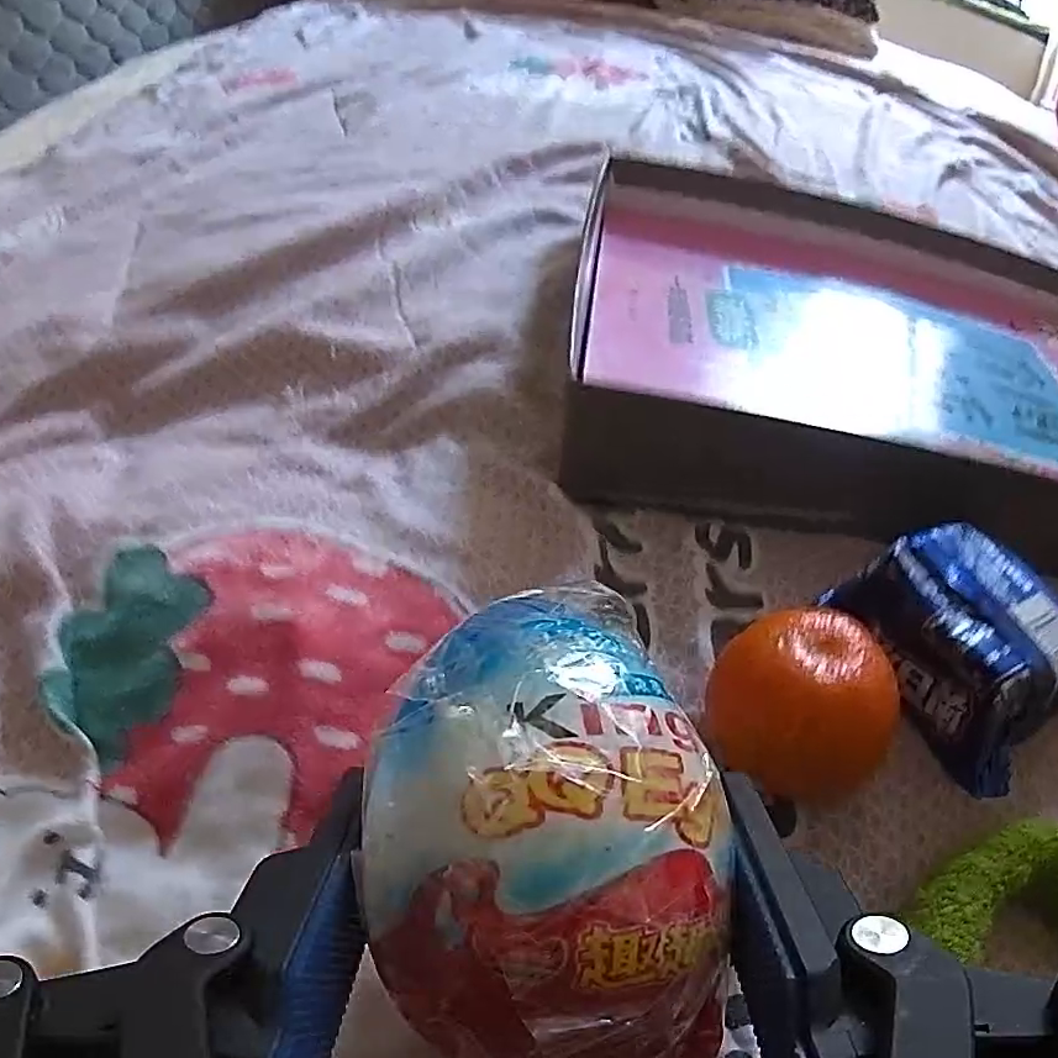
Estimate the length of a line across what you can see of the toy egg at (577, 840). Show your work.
Actual size ~ 4.5 cm
Edge pixels: (363, 833), (730, 846)
Size in pixels = sqrt((730 - 363)**2 + (846 - 833)**2) = 367 px
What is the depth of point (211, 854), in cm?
13.2
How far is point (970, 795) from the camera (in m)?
0.155
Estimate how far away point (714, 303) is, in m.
0.293
